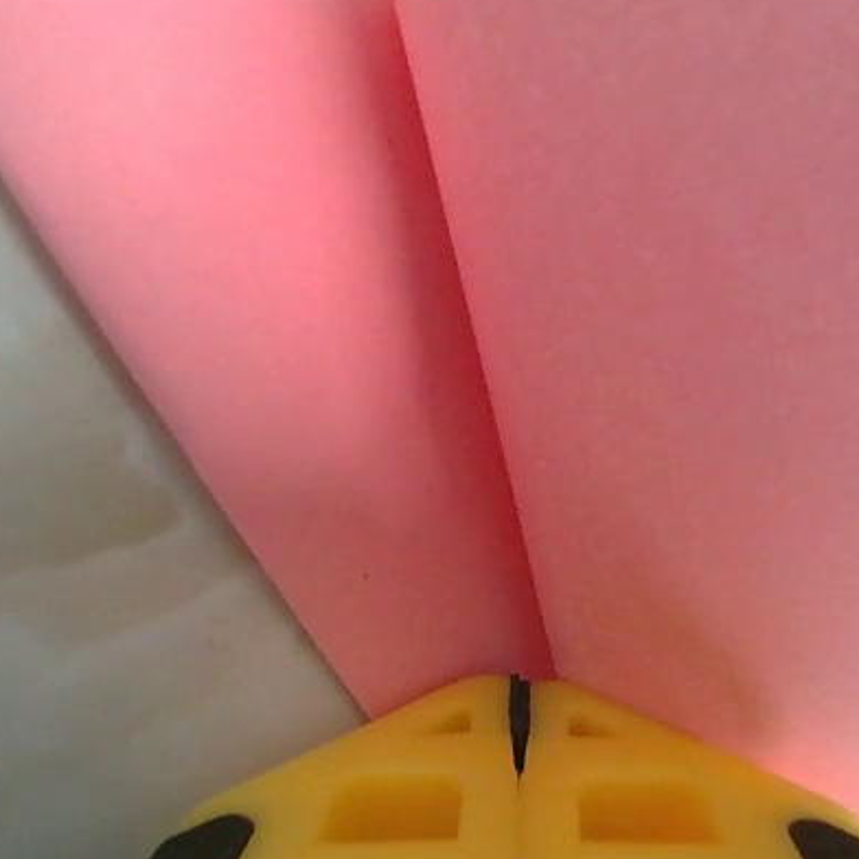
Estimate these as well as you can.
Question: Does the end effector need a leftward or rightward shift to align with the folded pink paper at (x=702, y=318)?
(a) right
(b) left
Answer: (a) right

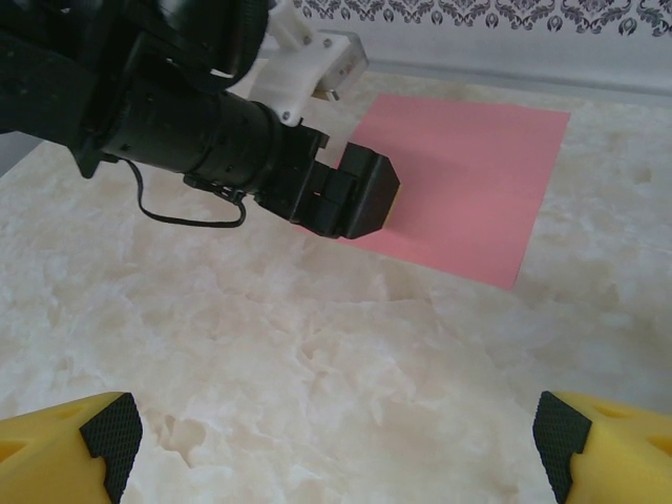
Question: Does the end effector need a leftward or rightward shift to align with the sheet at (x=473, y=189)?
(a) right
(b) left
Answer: (a) right

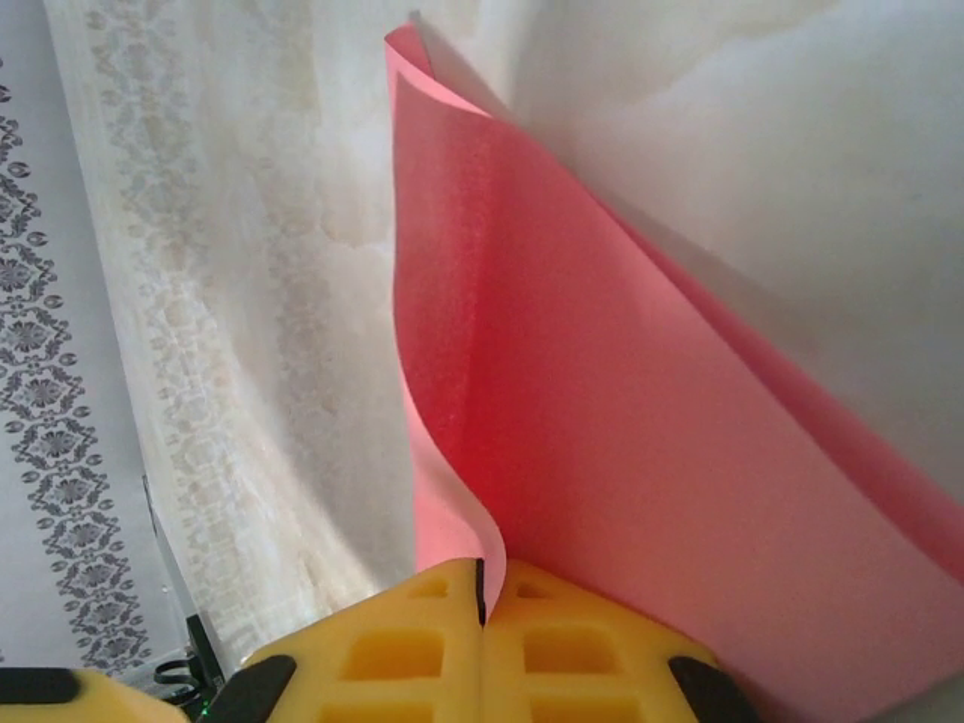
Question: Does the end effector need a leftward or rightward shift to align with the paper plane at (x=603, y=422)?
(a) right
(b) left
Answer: (a) right

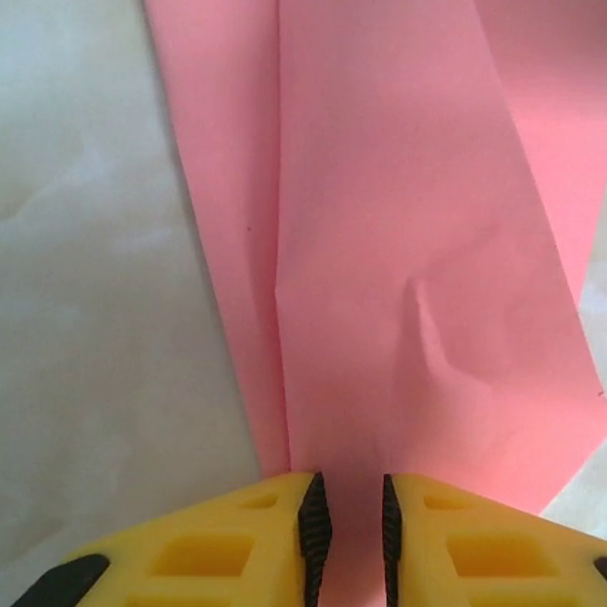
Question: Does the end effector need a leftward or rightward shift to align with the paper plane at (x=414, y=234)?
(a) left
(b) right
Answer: (b) right

